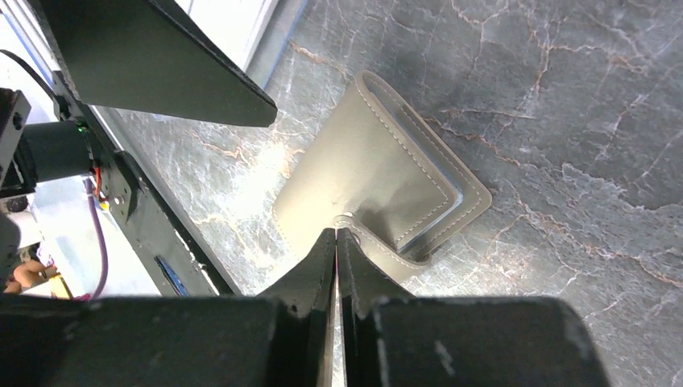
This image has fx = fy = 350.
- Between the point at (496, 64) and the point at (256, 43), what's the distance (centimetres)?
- roughly 13.4 centimetres
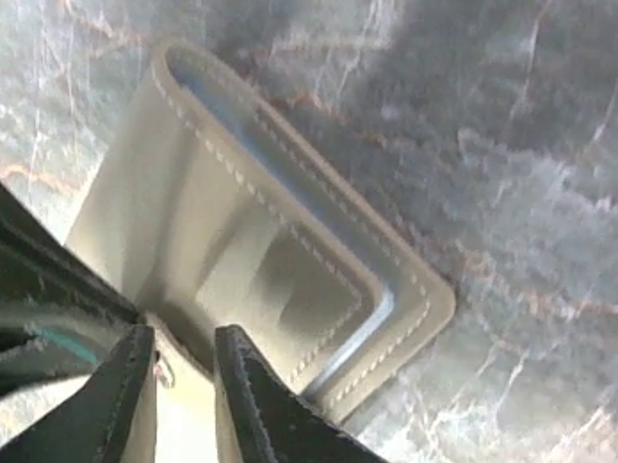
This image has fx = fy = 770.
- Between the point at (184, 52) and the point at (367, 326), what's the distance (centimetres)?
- roughly 7.2 centimetres
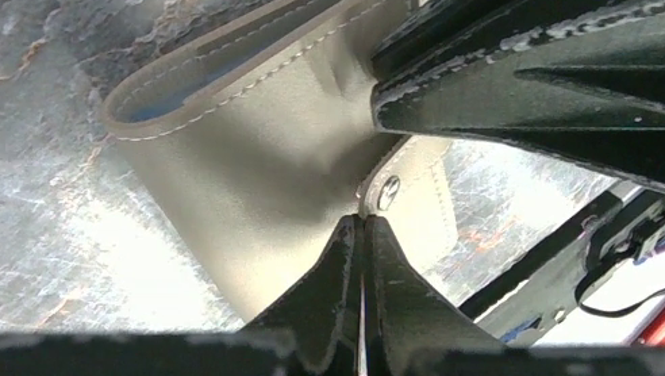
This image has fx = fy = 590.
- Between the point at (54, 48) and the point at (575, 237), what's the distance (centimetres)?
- roughly 31.1 centimetres
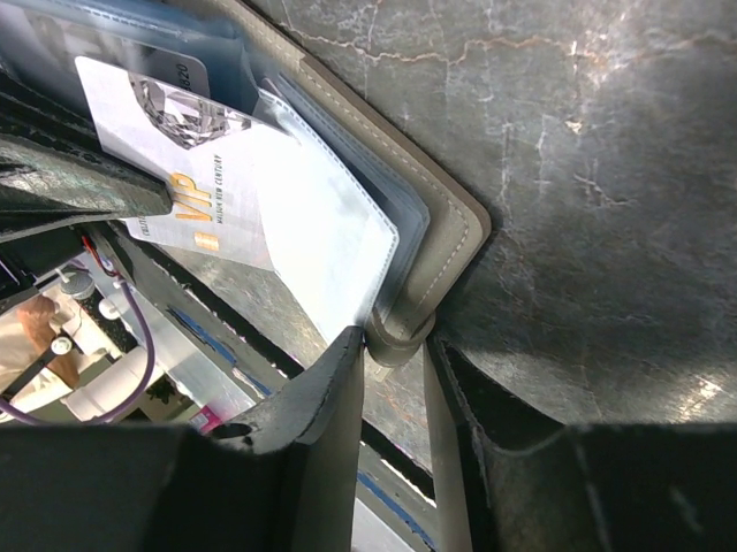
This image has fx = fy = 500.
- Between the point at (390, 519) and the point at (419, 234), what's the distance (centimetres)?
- roughly 28.3 centimetres
